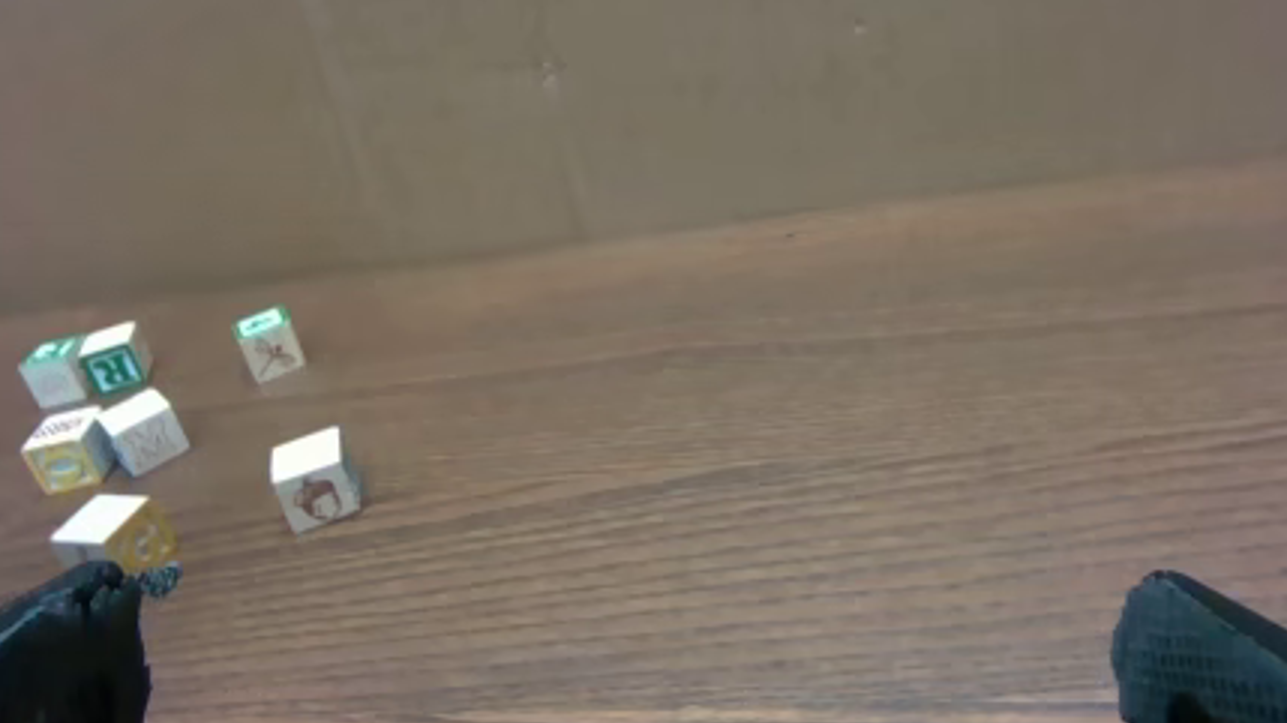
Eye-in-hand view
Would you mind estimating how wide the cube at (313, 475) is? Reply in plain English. The cube at (313, 475) is approximately 34 mm in width.
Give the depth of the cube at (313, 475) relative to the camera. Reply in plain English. The distance between the lens and the cube at (313, 475) is 417 mm.
